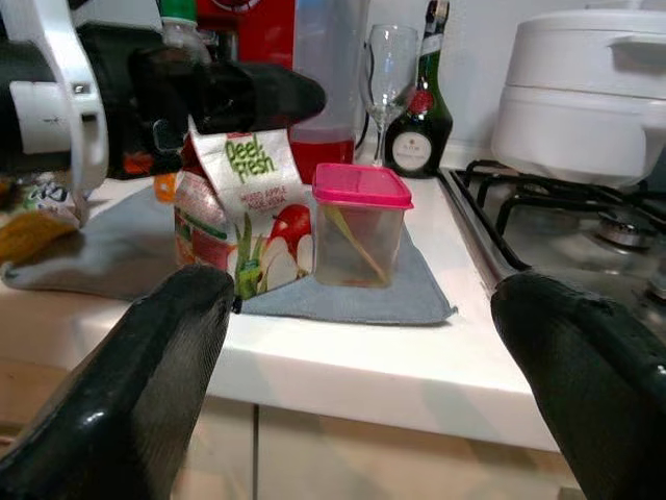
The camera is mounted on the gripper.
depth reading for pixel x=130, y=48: 6.8 inches
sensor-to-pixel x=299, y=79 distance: 8.6 inches
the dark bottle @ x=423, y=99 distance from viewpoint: 23.6 inches
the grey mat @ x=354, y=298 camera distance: 10.5 inches
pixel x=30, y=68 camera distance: 5.8 inches
